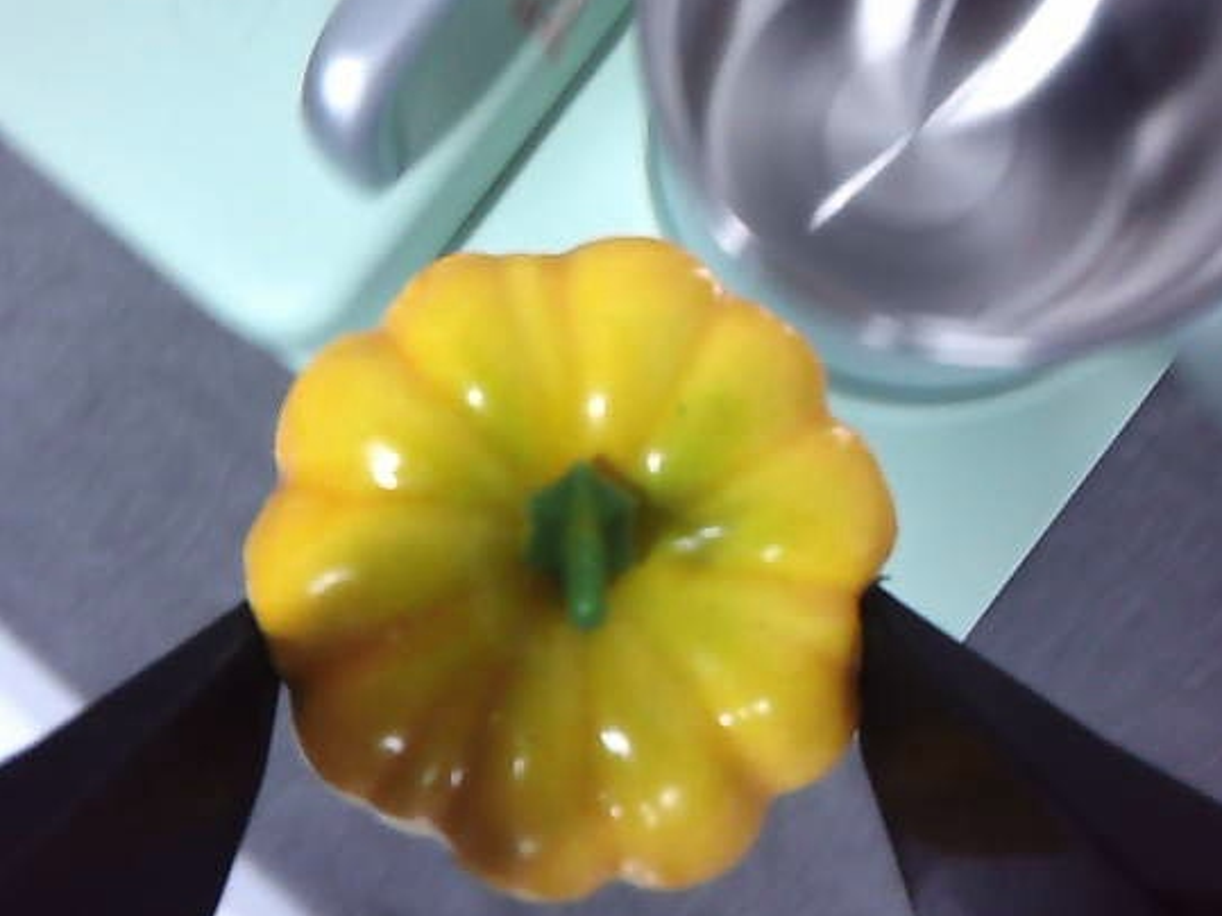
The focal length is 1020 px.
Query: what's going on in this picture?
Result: a gripper with dark fingers is holding a shiny yellow-orange pumpkin with a green stem, above a grey surface with mint green items and a shiny metal bowl-like object.
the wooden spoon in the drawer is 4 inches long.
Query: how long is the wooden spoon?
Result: 4 inches
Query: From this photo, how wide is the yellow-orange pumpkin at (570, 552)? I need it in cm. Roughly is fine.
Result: 7 centimetres
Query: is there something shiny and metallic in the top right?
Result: yes, there is
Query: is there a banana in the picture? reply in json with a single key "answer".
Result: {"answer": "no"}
